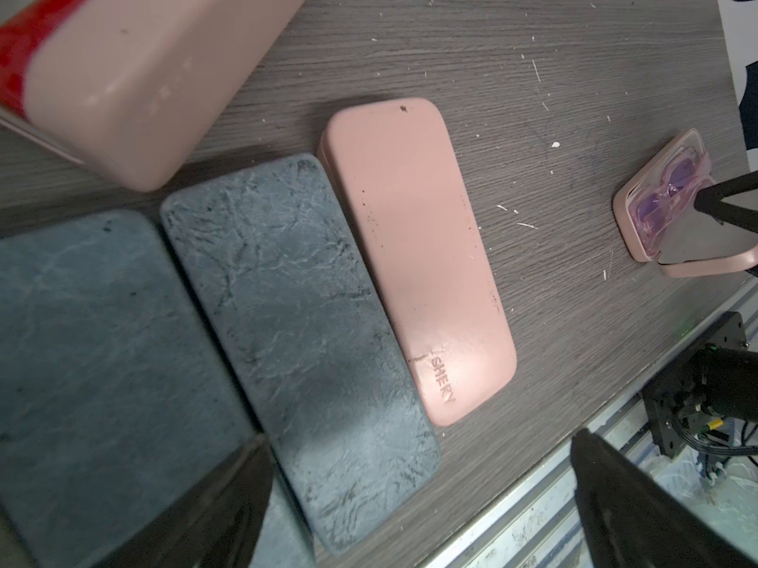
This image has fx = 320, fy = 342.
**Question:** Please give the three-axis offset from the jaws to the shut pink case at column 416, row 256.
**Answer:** right by 0.000 m, up by 0.023 m, forward by 0.087 m

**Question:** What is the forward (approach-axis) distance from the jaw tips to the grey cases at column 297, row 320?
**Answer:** 0.048 m

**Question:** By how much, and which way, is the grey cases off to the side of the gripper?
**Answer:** left by 0.049 m

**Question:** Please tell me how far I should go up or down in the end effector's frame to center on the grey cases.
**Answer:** up by 0.012 m

